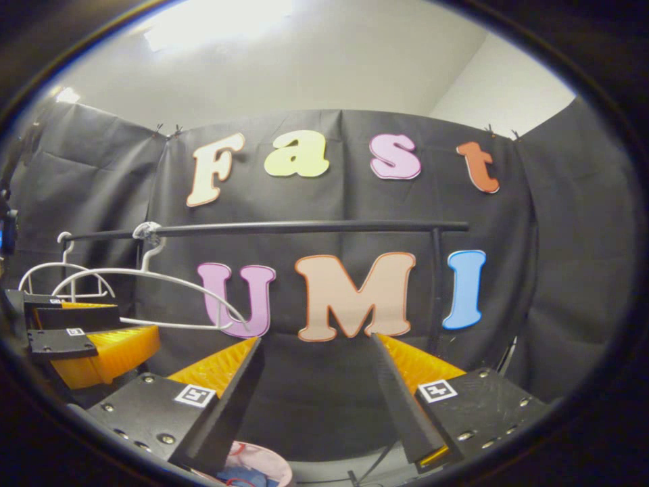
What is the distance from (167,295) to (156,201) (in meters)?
0.489

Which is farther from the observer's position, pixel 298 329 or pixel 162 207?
pixel 162 207

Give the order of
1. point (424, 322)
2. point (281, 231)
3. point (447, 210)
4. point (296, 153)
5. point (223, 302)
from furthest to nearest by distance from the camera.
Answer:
point (296, 153)
point (447, 210)
point (424, 322)
point (223, 302)
point (281, 231)

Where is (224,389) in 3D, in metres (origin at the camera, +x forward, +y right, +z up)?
(0.072, -0.047, -0.079)

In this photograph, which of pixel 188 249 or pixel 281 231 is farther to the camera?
pixel 188 249

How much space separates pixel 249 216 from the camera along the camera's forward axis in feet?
2.292

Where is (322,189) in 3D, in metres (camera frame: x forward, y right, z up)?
(0.711, -0.007, 0.206)

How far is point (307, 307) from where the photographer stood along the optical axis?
0.601m

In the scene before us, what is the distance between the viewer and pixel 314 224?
27.6 cm

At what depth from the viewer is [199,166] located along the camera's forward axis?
78.1 centimetres

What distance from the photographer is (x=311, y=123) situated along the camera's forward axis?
0.812m

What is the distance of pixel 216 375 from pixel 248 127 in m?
1.061

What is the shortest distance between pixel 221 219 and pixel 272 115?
62.7 cm

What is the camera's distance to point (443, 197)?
0.671m

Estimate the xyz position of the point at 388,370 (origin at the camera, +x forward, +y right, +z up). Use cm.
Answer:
(9.8, 3.7, -8.0)

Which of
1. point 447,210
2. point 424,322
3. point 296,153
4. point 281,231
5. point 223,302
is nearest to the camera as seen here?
point 281,231

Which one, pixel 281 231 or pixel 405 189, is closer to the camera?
pixel 281 231

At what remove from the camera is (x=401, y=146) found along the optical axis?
0.749m

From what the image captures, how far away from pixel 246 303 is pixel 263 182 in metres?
0.480

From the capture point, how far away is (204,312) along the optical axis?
2.028 ft

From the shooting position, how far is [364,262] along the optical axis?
2.050ft

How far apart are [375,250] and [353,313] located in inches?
8.62

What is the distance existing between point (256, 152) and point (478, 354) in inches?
47.03
